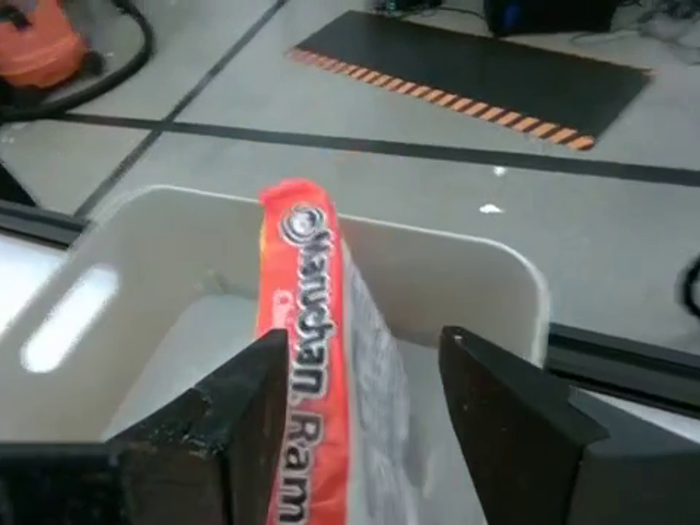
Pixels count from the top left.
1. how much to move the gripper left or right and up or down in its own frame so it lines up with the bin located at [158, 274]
Left by 3.7 in, down by 1.4 in
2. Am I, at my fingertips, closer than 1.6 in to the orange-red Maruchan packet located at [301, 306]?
Yes
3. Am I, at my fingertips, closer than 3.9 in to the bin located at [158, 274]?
No
